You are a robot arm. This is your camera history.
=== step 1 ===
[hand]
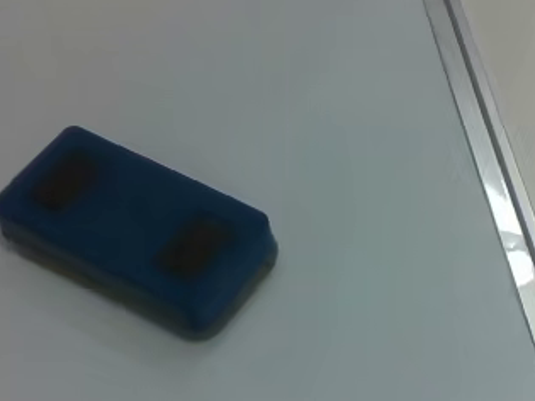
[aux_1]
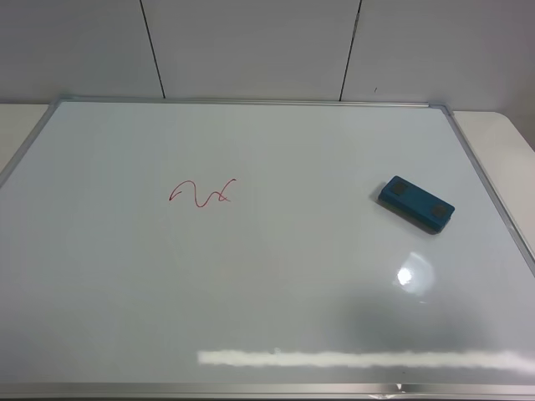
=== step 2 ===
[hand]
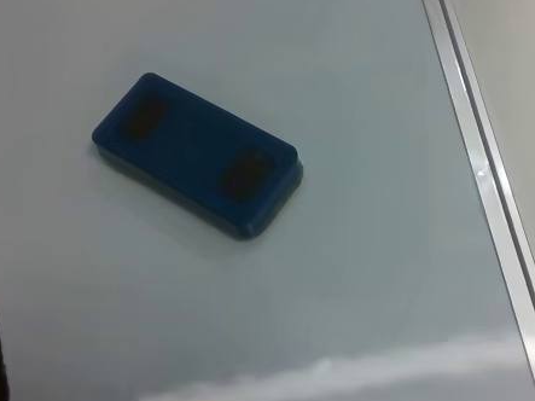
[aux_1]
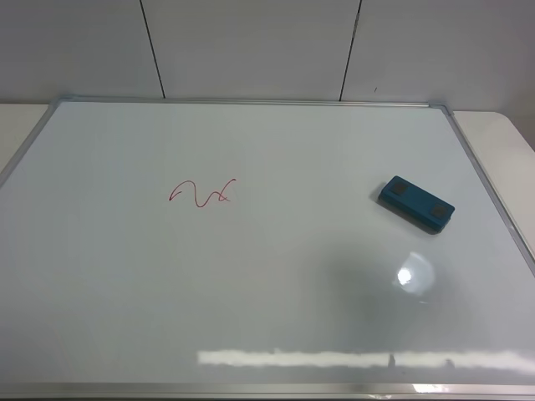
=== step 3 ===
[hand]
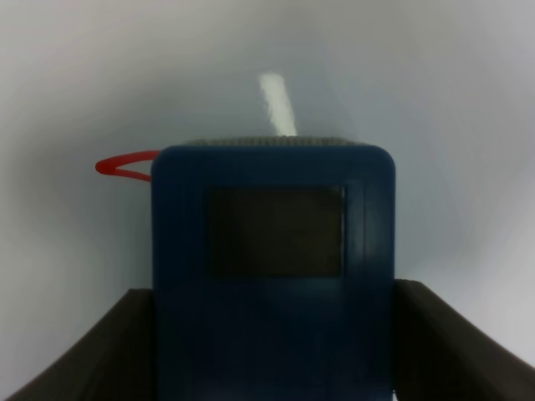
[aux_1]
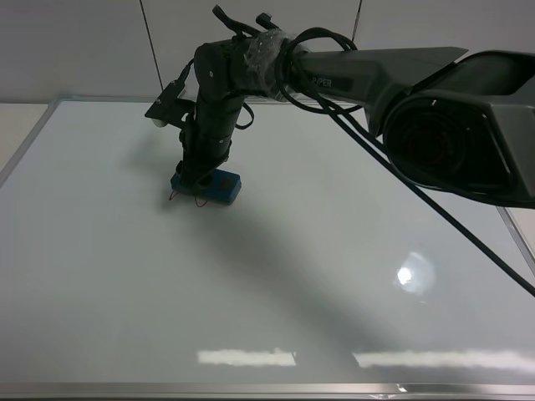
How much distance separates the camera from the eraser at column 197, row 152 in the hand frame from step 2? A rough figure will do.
approximately 16in
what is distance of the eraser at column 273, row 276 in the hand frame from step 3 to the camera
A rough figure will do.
approximately 4in
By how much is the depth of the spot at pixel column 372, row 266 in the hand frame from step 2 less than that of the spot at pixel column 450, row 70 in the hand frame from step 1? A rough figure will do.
4in
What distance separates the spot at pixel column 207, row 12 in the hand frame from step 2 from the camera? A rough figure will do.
approximately 19in
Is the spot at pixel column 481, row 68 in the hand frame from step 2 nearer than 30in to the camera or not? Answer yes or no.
yes
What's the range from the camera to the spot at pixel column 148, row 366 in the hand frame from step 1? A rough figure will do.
approximately 16in
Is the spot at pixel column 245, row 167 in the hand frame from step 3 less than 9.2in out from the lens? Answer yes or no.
yes
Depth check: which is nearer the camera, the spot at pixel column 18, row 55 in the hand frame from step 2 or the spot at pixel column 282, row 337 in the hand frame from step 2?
the spot at pixel column 282, row 337 in the hand frame from step 2
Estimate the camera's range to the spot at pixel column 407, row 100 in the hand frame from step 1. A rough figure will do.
approximately 19in
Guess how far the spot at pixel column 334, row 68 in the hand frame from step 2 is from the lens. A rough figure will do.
approximately 17in
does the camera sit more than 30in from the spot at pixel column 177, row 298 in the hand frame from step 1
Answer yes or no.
no
